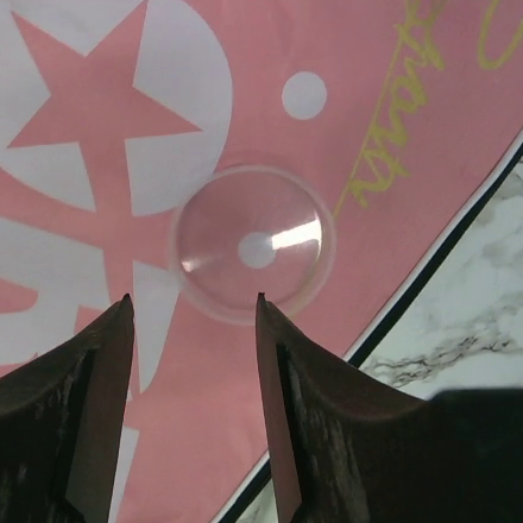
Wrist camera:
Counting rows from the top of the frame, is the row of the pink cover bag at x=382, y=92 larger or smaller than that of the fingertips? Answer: Smaller
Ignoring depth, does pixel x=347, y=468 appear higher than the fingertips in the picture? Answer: No
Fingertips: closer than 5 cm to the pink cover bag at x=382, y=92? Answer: No
